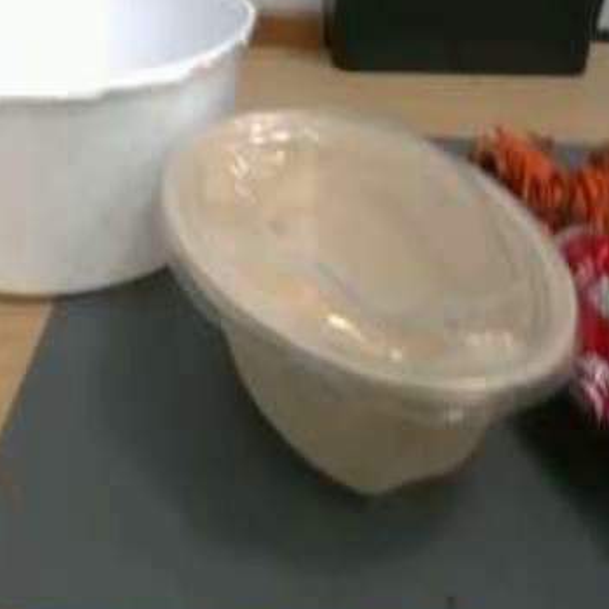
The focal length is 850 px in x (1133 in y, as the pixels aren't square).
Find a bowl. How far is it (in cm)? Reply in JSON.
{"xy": [401, 326], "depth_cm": 28.2}
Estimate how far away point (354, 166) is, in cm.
41.5
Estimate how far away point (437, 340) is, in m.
0.277
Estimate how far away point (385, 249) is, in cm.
38.6
